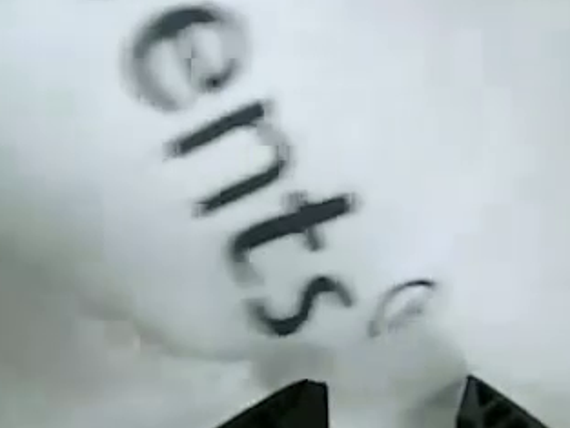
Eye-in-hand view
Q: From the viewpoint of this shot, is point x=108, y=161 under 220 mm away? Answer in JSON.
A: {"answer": true}
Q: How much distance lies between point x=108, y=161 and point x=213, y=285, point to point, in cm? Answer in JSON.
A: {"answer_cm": 2.5}
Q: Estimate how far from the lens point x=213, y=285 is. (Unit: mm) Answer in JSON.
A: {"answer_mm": 133}
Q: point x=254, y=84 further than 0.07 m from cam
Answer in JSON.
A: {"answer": true}
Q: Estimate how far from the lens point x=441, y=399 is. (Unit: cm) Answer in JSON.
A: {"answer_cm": 14.2}
